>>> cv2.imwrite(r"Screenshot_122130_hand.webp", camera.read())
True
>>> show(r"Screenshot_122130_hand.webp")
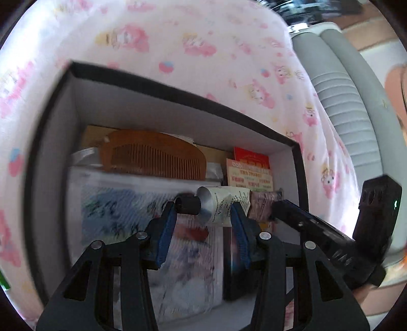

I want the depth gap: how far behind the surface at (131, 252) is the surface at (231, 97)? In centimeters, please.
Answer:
about 20.8 cm
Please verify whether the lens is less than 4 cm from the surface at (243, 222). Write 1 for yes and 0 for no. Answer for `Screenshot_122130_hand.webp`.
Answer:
0
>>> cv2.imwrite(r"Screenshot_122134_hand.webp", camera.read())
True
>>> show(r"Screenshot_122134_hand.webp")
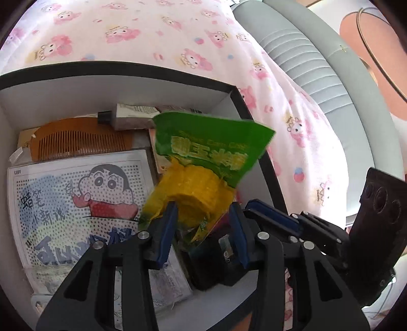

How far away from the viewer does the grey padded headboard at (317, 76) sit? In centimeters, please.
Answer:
about 46.6 cm
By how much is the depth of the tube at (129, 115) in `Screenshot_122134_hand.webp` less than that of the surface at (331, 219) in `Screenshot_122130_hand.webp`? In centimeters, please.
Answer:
19.9 cm
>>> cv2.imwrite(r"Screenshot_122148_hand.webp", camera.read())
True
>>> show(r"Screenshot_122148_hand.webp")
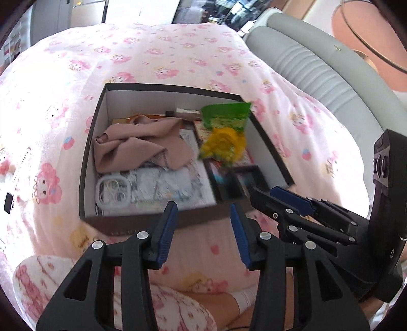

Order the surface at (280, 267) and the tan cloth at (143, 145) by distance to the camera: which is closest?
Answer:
the surface at (280, 267)
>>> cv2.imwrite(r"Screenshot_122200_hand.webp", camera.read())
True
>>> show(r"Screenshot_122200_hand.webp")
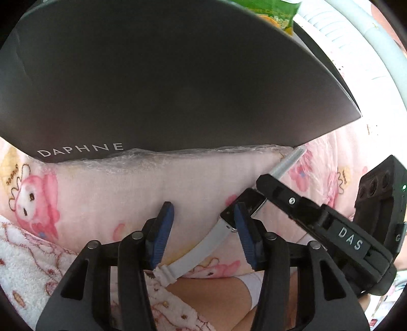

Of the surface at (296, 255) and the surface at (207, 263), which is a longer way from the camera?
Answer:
the surface at (207, 263)
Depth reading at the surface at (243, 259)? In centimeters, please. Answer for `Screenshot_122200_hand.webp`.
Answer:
about 12.6 cm
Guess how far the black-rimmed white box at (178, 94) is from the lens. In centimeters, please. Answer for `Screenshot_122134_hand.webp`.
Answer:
about 15.5 cm
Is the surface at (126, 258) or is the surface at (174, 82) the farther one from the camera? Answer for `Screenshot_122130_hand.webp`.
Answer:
the surface at (174, 82)
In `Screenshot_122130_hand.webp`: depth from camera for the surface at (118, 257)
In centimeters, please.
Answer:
about 6.4 cm
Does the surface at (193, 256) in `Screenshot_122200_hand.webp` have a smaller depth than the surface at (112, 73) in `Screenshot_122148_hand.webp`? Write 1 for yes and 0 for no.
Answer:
1
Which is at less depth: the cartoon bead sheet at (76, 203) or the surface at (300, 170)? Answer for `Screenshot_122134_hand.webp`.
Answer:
the cartoon bead sheet at (76, 203)
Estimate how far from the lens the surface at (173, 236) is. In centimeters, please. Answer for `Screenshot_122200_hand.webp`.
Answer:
about 12.1 cm
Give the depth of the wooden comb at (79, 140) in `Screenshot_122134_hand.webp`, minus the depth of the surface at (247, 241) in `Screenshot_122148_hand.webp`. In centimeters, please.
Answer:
3.6 cm
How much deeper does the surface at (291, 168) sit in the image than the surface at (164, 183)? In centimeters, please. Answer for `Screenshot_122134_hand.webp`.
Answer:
about 17.6 cm
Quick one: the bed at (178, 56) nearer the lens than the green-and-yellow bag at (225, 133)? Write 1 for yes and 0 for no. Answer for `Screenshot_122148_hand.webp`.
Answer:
0
